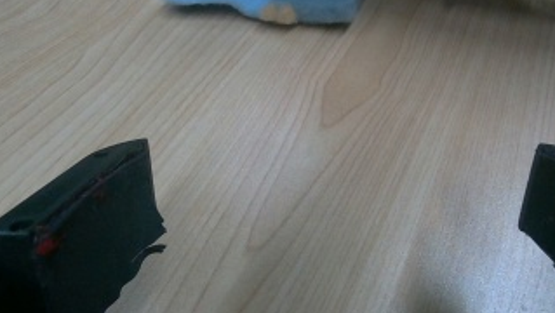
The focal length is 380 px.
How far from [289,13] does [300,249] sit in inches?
4.80

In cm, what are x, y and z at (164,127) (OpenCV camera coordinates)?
(-4.7, -1.2, 16.2)

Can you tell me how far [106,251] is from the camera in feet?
0.247

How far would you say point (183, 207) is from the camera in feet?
0.458

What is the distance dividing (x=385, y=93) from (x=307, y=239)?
0.076 m

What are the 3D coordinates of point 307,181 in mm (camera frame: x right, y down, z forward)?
(11, 9, 141)

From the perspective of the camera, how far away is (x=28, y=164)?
157mm

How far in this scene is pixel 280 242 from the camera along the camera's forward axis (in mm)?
128

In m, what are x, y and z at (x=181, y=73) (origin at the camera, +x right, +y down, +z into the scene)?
(-0.045, -0.039, 0.181)

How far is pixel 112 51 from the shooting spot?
19.5 cm

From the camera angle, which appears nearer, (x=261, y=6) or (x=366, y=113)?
(x=366, y=113)

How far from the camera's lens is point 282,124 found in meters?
0.158

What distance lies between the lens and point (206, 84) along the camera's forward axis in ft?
0.577

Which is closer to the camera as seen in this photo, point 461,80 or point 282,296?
point 282,296

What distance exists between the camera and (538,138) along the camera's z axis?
5.64 inches

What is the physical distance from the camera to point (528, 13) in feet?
0.621

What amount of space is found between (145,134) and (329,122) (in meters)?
0.077

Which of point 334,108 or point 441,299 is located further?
point 334,108

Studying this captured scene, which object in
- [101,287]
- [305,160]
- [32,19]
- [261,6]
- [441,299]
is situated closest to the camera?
[101,287]

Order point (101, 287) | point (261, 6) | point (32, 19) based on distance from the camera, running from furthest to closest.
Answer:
point (32, 19)
point (261, 6)
point (101, 287)

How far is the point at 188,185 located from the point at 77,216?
0.078 metres

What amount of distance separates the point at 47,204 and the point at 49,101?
135 mm
